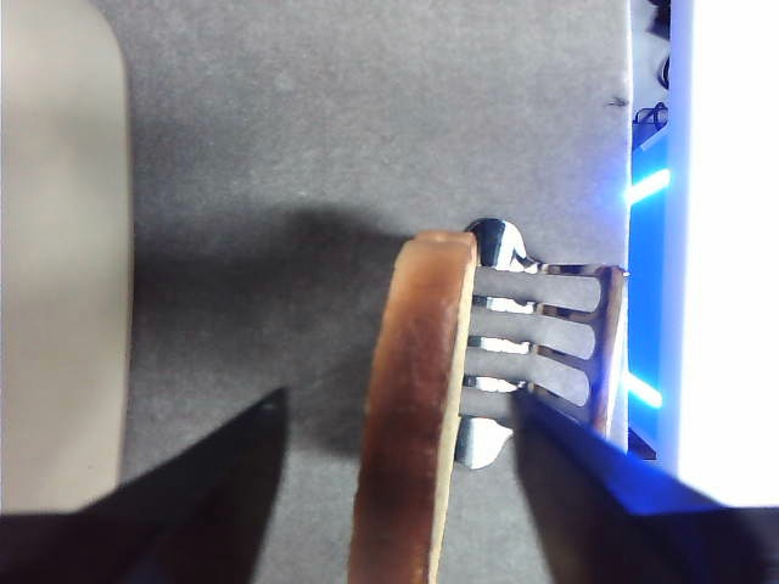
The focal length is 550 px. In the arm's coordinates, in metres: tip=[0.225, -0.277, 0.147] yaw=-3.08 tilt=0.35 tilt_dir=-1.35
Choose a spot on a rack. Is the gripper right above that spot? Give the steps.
Rack: pixel (543, 348)
Where the gripper would land: (403, 425)
Error right in the image ≈ 0.058 m
Error up in the image ≈ 0.001 m
Image right, in the arm's axes = (cos(yaw), sin(yaw)) = (cos(-3.08), sin(-3.08)) = (-0.998, -0.062)
Image up, in the arm's axes = (-sin(yaw), cos(yaw)) = (0.062, -0.998)
Move = error right × image right + error up × image up = 0.058 × (-0.998, -0.062) + 0.001 × (0.062, -0.998) = (-0.058, -0.005) m
Goal = tip + move = (0.225, -0.277) + (-0.058, -0.005) = (0.167, -0.282) m
Length of the move = √((-0.058)² + (-0.005)²) = 0.058 m
Lined up (within 0.02 m)? 0.058 ≥ 0.02, so no
